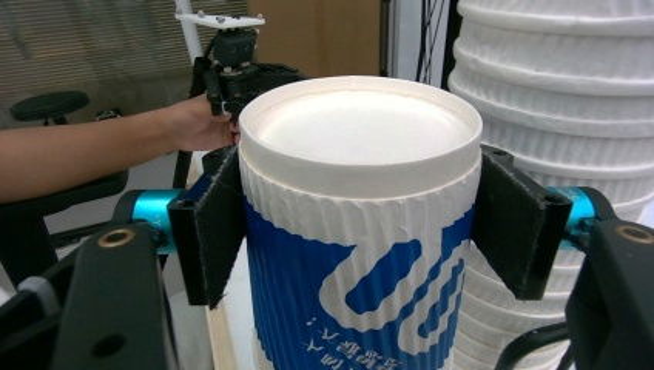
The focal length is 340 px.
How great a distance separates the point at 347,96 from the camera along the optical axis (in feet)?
0.335

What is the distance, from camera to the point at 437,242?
79mm

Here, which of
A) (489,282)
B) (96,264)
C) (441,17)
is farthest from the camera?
(441,17)

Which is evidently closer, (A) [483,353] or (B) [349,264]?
(B) [349,264]

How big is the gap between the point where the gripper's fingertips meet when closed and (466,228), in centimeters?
3.8

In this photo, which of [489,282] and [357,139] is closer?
[357,139]

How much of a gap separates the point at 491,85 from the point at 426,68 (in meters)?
1.405

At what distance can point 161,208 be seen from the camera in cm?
8.3

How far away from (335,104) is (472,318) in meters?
0.121

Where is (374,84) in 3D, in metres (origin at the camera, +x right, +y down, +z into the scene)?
(0.015, -0.032, 0.107)

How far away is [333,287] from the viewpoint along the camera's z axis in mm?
78

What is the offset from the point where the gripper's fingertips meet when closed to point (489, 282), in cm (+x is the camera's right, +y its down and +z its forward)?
(5.9, 3.5, 2.7)

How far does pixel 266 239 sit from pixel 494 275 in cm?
10.2

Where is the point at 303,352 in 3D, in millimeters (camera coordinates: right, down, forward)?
(-6, 44, 87)

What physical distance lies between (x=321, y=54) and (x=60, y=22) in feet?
5.329

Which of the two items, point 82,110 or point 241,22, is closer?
point 241,22

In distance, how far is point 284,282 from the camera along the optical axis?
0.272 ft

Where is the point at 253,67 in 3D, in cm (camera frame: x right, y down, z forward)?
(-8.5, -13.5, 38.5)

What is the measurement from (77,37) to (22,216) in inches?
90.03

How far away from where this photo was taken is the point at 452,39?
142.9 cm

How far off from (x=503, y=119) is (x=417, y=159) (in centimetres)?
7.0

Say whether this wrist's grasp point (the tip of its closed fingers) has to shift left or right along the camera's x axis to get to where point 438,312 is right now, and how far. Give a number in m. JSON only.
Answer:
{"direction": "right", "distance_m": 0.020}

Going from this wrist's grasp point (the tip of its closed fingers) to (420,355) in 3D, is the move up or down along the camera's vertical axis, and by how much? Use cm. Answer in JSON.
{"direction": "down", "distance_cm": 3.9}

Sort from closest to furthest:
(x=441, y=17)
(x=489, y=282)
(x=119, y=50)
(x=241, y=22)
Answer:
(x=489, y=282), (x=241, y=22), (x=441, y=17), (x=119, y=50)

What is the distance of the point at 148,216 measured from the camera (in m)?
0.082

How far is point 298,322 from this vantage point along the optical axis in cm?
8.5

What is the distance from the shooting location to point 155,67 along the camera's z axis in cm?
236.7
